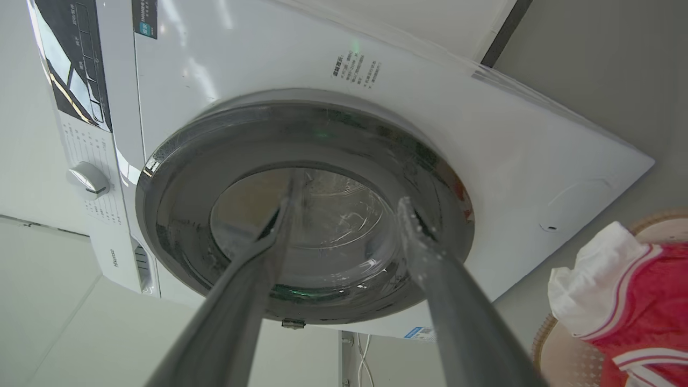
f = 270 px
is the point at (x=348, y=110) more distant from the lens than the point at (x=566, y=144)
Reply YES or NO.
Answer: NO
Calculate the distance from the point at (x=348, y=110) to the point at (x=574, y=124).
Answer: 11.8 in
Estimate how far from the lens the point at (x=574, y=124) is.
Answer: 12.9 in
